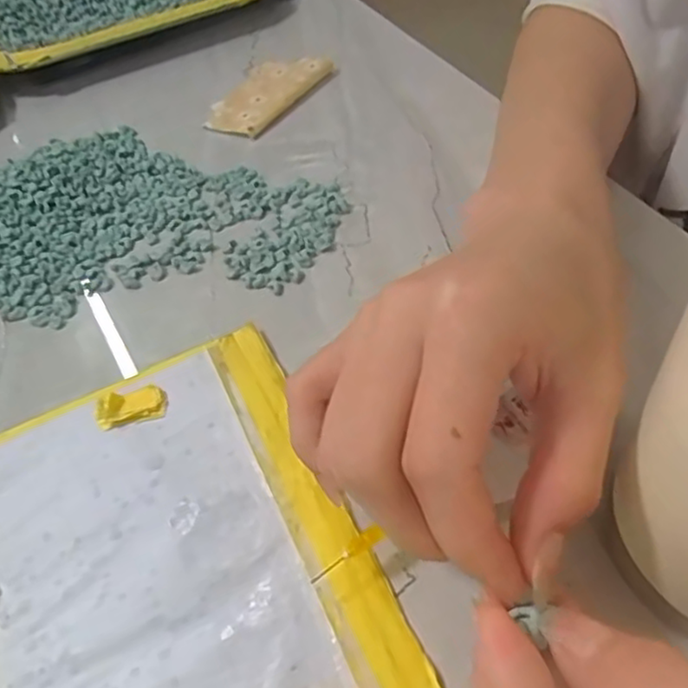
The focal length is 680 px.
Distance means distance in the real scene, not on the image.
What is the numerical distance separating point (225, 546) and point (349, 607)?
1.69 inches

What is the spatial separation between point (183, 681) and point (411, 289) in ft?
0.419

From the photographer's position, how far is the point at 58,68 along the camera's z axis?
1.238 feet

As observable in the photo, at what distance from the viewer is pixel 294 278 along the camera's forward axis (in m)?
0.287

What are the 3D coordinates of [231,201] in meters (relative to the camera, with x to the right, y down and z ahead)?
(-0.053, -0.067, 0.316)

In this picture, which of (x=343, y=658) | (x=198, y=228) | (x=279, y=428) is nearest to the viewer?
(x=343, y=658)

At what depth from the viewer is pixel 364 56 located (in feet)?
1.248

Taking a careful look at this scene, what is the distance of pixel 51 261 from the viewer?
0.298 m

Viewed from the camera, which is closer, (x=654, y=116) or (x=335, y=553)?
(x=335, y=553)

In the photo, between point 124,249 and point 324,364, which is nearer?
point 324,364

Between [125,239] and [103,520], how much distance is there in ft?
0.438

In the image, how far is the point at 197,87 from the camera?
1.239ft

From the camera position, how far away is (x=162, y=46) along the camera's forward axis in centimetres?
40.1

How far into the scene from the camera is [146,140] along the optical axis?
1.150ft

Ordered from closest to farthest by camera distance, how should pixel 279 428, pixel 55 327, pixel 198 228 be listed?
pixel 279 428
pixel 55 327
pixel 198 228

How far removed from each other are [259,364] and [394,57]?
0.215 meters

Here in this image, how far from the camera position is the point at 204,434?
0.796ft

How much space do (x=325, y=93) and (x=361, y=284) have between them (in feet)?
0.462

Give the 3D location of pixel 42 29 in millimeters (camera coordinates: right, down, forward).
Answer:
(-190, -199, 413)

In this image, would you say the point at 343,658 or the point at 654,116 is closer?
the point at 343,658

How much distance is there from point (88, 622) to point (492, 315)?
0.492ft

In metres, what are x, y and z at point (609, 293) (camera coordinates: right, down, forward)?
(0.072, -0.014, 0.184)

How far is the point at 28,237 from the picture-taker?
0.304 metres
